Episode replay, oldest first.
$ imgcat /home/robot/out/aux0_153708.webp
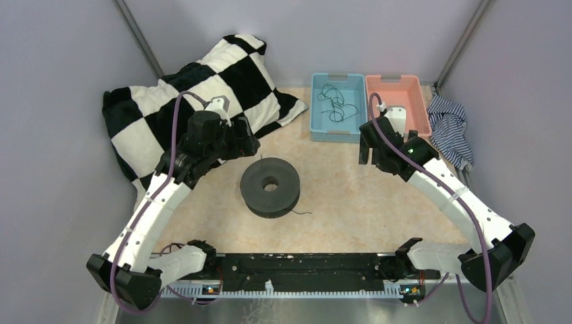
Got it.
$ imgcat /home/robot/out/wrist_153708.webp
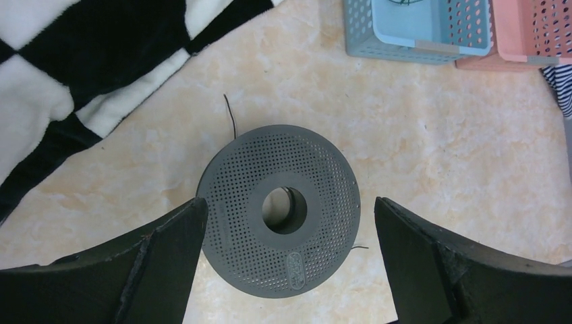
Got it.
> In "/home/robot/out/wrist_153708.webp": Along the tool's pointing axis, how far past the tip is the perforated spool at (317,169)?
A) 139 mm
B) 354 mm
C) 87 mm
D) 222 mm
A
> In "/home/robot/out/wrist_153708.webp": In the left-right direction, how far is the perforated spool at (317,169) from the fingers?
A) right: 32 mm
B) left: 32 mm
A
